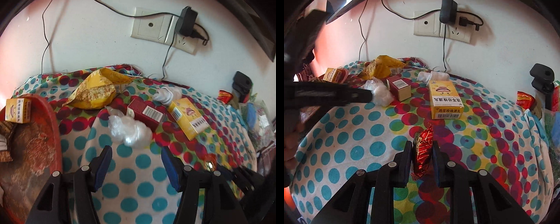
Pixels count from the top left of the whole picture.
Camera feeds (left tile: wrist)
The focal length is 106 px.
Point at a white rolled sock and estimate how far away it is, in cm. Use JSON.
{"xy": [164, 95], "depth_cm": 20.9}
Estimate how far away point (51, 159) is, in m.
0.122
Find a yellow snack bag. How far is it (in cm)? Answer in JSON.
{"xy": [96, 93], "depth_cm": 15.6}
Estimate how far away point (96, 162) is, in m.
0.082
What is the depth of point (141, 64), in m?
0.264
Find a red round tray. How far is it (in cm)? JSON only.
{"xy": [51, 123], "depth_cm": 12.2}
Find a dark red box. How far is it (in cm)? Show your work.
Location: (146, 113)
Endpoints: (129, 104), (159, 123)
Size in the image = √((159 - 129)² + (123 - 104)²) = 36 px
Physical size ≈ 6.1 cm
Distance from the camera = focal length × physical size / size in the image = 106 × 6.1 / 36 = 18.0 cm
